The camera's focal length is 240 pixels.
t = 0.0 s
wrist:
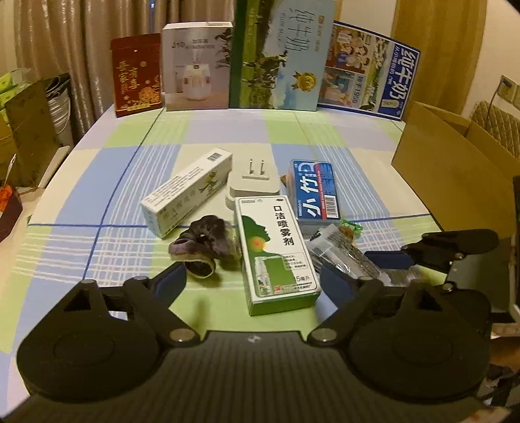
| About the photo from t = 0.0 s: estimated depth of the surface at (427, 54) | 0.510 meters |
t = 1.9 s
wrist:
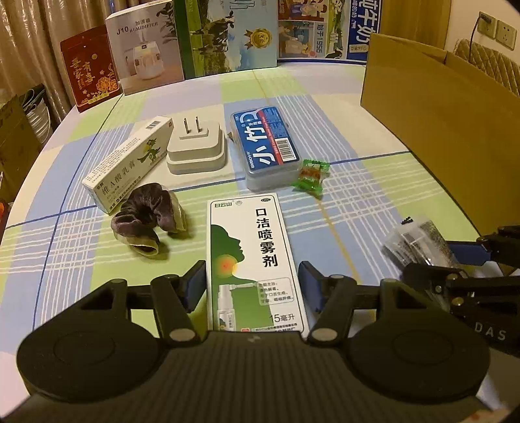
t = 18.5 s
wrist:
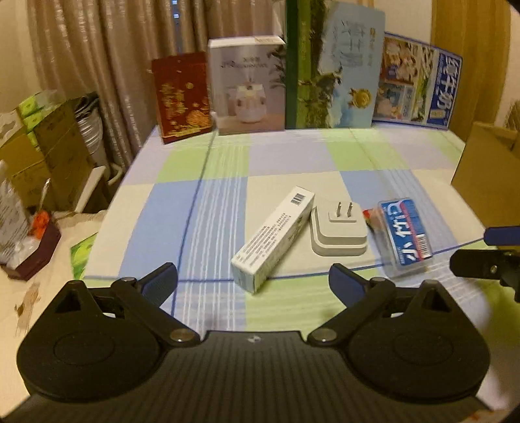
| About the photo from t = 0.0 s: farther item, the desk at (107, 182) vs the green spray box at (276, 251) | the desk |
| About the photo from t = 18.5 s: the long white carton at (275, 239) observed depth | 0.224 meters |
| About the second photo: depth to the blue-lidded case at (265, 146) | 0.221 meters |
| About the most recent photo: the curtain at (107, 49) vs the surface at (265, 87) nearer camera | the surface at (265, 87) |
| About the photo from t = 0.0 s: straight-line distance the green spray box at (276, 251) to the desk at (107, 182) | 0.245 meters |
